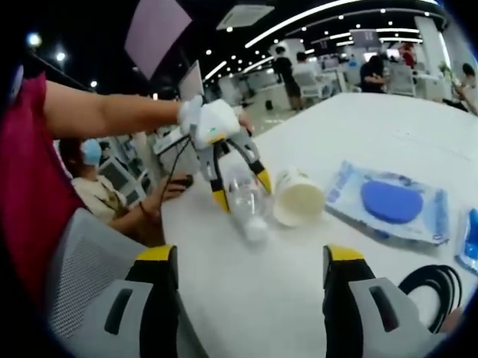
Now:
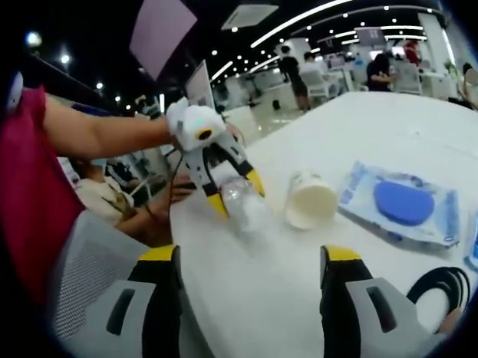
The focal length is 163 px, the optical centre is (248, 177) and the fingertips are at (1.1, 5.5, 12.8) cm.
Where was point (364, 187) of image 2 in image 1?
[351, 186]
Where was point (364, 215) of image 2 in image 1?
[350, 214]
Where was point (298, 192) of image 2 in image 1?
[286, 190]
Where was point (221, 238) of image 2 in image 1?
[219, 235]
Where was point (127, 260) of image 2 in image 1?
[120, 259]
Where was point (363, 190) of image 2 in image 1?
[350, 189]
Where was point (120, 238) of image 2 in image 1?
[114, 236]
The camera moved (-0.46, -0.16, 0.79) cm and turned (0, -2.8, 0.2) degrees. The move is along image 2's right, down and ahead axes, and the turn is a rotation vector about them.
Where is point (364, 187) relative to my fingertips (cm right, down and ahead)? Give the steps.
Same point in image 1: (351, 186)
Lens distortion: too large to triangulate
Estimated depth ~ 21.2 cm
Right of the camera ~ 18.4 cm
Down from the camera ~ 1.7 cm
From the fingertips = (right, down, depth) - fingertips = (18.4, 1.7, 21.2) - (1.1, 5.5, 12.8) = (17.3, -3.8, 8.4) cm
Would the fingertips close on that exact spot? no
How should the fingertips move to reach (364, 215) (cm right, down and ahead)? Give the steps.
Same point in image 1: (350, 214)
Lens distortion: too large to triangulate
Estimated depth ~ 17.3 cm
Right of the camera ~ 15.4 cm
Down from the camera ~ 5.2 cm
From the fingertips = (right, down, depth) - fingertips = (15.4, 5.2, 17.3) - (1.1, 5.5, 12.8) = (14.3, -0.3, 4.5) cm
Would the fingertips close on that exact spot? no
